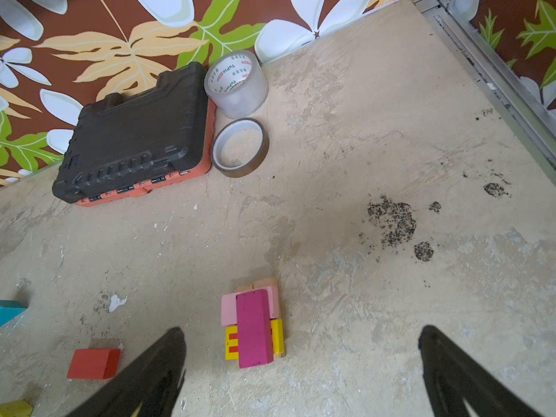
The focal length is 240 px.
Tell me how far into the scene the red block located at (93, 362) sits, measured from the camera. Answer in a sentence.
From the viewpoint of this photo, the red block located at (93, 362) is 28.9 centimeters away.

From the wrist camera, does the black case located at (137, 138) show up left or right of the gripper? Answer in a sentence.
Measured against the claw, the black case located at (137, 138) lies left.

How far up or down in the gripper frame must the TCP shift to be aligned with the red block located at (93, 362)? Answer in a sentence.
The TCP, moving up or down in the tool frame to center on the red block located at (93, 362), needs to go 20.3 centimeters down.

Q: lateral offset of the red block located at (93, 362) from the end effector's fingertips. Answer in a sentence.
To be in line with the red block located at (93, 362), the fingertips should slide 25.3 centimeters to the left.

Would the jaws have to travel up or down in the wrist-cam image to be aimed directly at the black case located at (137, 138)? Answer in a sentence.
Judging by the wrist camera, the tool tip reaches alignment with the black case located at (137, 138) by moving up.

